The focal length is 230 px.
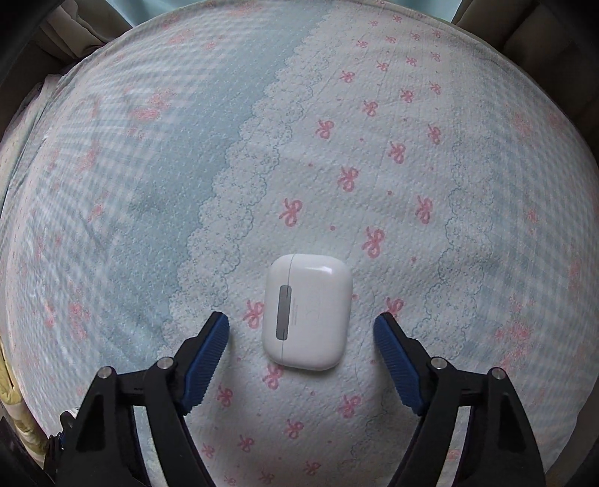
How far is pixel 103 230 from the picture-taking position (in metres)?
0.14

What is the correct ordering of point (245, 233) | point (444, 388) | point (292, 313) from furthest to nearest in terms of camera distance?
point (245, 233) > point (292, 313) > point (444, 388)

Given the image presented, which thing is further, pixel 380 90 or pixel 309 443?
pixel 380 90

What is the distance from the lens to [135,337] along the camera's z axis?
0.429 ft

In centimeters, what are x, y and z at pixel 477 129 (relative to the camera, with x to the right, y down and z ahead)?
(14.1, -10.1, 12.1)

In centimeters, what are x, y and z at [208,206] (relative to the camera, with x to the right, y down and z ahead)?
(-5.7, -3.1, 13.3)

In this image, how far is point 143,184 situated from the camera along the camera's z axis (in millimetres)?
141

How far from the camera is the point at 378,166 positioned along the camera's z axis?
12.4 centimetres

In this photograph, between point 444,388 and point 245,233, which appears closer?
point 444,388

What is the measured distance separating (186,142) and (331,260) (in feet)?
0.45

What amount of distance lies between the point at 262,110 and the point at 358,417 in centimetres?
20.9

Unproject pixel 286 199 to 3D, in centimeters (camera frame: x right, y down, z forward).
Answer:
(-0.7, -3.2, 12.8)

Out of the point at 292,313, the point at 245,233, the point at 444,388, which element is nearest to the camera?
the point at 444,388

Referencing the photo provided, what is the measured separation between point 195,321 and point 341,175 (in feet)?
0.41

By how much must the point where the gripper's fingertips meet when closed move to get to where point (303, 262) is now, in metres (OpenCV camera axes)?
(0.001, -0.034, -0.019)

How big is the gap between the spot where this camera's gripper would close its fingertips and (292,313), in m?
0.03

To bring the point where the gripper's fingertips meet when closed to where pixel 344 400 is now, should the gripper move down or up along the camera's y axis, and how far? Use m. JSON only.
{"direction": "down", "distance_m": 0.046}

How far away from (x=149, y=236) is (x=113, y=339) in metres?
0.10

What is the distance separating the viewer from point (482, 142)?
11.9 cm

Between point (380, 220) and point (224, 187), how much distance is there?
9.5 centimetres

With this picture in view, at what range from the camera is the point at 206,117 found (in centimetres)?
14.2

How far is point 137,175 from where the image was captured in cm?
14.2

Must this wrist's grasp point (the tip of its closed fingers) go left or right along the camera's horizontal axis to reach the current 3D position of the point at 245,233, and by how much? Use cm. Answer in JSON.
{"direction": "left", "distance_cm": 3.2}

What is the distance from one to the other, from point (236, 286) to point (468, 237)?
0.469 feet

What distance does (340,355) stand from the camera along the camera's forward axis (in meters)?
0.10

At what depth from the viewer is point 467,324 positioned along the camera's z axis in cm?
10.7

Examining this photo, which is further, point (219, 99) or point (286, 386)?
point (219, 99)
